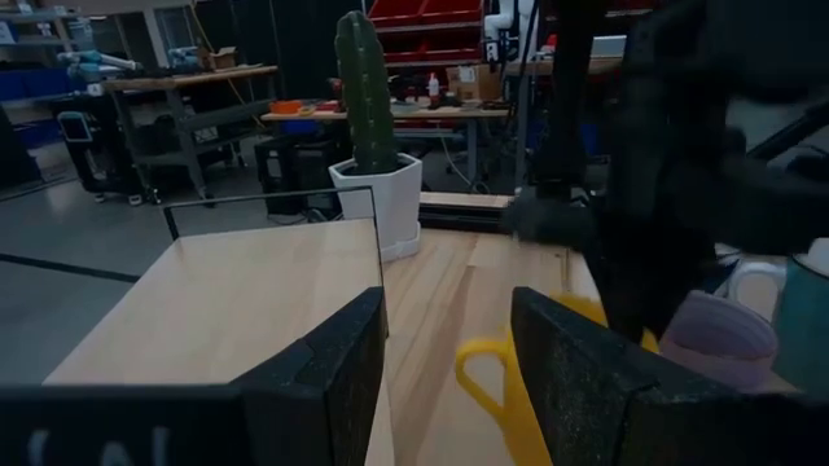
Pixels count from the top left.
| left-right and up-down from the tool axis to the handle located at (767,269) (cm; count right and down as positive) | 31.4, 10.5 |
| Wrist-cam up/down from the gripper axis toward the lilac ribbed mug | down |
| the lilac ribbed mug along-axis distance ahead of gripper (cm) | 18.9 |
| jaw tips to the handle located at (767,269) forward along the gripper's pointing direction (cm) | 25.7 |
